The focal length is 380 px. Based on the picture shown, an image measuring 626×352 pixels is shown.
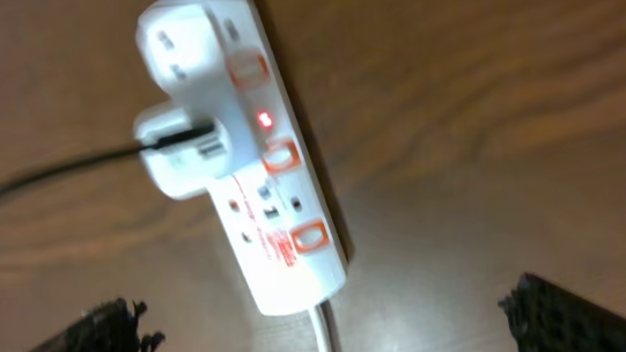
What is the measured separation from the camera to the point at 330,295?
274 millimetres

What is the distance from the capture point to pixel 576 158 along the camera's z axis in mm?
225

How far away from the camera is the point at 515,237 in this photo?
9.52 inches

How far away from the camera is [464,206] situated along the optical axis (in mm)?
242

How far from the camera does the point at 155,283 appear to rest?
29.7 cm

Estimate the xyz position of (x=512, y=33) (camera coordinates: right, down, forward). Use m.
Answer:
(0.114, -0.081, 0.215)

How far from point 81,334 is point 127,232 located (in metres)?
0.23

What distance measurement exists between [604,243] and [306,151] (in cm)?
19.5

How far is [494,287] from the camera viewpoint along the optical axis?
0.827 feet

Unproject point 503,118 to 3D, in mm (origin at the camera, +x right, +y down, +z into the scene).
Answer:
(115, -34, 226)

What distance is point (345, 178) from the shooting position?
0.822 ft

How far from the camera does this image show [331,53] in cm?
23.3

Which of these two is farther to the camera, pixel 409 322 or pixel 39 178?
pixel 39 178

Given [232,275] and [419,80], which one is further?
[232,275]

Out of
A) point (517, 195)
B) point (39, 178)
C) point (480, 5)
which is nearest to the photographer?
point (480, 5)

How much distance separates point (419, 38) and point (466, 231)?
0.12 metres

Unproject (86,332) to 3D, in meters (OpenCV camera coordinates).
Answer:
(-0.047, 0.033, 0.077)

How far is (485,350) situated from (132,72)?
31.4 centimetres

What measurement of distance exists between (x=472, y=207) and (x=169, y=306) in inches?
9.53

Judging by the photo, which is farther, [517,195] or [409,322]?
[409,322]

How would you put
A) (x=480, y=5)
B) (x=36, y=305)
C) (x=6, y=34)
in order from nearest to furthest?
(x=480, y=5)
(x=6, y=34)
(x=36, y=305)

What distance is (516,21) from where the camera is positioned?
8.37 inches

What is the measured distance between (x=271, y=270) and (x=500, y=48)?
19.4cm
